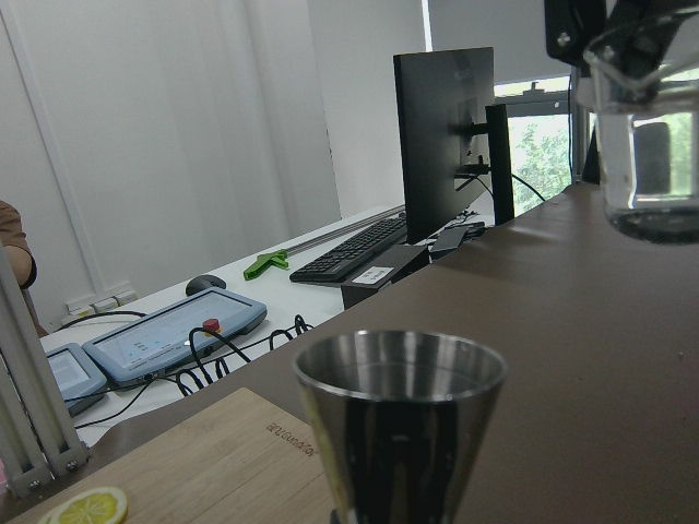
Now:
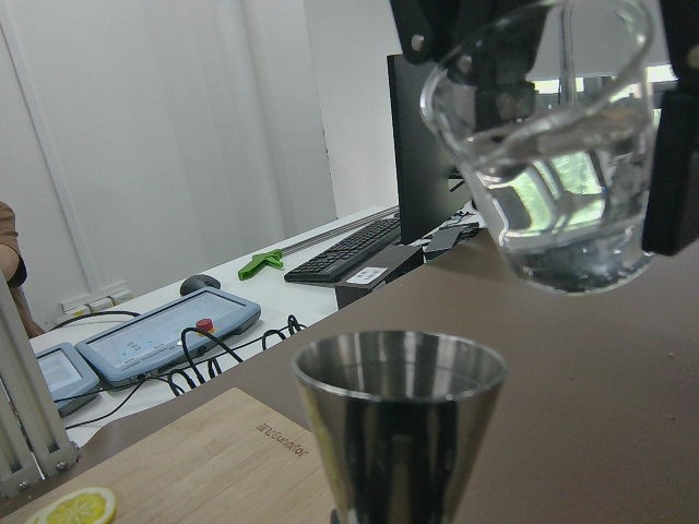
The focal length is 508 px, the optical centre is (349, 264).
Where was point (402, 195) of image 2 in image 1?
[409, 195]
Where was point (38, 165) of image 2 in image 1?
[43, 166]
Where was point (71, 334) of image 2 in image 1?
[78, 334]
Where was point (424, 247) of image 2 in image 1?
[429, 246]
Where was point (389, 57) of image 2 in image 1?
[395, 56]
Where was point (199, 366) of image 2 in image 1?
[206, 366]
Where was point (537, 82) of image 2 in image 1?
moved
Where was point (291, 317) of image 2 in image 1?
[297, 317]
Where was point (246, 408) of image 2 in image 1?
[255, 408]
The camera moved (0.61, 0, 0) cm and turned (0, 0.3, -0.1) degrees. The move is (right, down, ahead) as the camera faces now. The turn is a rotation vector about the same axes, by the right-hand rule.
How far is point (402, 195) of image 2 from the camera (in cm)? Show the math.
Same point in image 1: (409, 195)
Lens distortion: small
Without the rotation = (409, 195) rotated by (0, -0.3, 0.1) degrees = (406, 195)
Shift in x = 406 − 402 = 4 px, too small to triangulate
Estimated depth ≈ 86.7 cm
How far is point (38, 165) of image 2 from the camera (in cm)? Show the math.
Same point in image 1: (43, 166)
Lens distortion: small
Without the rotation = (43, 166) rotated by (0, -0.3, 0.1) degrees = (40, 165)
Shift in x = 40 − 38 = 2 px, too small to triangulate
Estimated depth ≈ 213.5 cm
